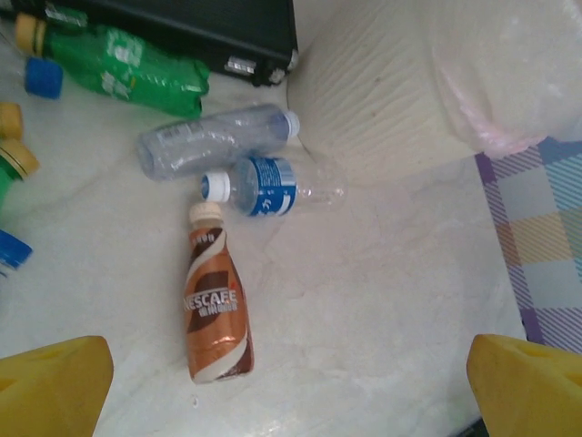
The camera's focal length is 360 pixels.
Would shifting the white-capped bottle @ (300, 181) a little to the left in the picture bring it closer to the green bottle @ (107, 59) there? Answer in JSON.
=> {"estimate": "yes"}
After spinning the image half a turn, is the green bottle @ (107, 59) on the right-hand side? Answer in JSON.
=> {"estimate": "yes"}
